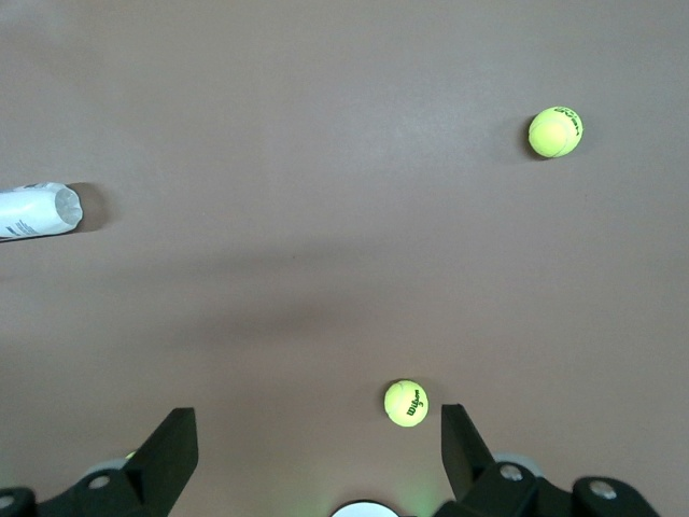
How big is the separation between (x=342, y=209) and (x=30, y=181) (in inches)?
19.13

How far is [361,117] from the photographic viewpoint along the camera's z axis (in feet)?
1.981

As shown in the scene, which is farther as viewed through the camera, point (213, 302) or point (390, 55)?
point (213, 302)

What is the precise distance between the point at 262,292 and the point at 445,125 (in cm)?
37.5

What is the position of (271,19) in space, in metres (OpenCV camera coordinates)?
(-0.106, -0.337, 0.580)

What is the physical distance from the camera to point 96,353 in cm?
69.2

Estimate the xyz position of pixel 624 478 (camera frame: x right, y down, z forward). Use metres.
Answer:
(0.475, 0.373, 0.705)

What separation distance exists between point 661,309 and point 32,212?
3.097ft

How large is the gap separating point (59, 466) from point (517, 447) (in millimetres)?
804

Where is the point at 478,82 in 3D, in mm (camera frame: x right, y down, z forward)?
(187, -252, 588)

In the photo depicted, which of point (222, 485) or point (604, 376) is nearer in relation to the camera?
point (604, 376)

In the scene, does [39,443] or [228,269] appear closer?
[228,269]

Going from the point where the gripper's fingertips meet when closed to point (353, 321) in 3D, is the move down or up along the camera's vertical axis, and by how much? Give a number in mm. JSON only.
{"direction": "down", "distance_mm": 38}

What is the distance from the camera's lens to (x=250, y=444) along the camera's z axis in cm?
71.6

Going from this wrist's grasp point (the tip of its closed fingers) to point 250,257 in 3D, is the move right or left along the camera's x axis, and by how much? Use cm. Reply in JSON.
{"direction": "left", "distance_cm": 14.0}

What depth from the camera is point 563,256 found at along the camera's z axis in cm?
63.3

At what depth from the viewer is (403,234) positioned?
0.636 metres

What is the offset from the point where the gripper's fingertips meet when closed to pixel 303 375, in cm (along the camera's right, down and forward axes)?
(-6.2, 13.0, 52.3)

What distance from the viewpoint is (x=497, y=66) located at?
58.3cm

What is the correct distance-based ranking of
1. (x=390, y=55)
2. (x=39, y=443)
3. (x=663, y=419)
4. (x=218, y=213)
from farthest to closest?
(x=39, y=443) > (x=663, y=419) > (x=218, y=213) > (x=390, y=55)

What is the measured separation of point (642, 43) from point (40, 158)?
2.923 feet

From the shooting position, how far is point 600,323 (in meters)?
0.652

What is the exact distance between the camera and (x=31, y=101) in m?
0.614

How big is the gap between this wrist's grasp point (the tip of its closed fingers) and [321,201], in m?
0.490

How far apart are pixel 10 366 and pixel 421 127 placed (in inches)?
30.81

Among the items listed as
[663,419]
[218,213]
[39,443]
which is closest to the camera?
[218,213]

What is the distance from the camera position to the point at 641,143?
596mm
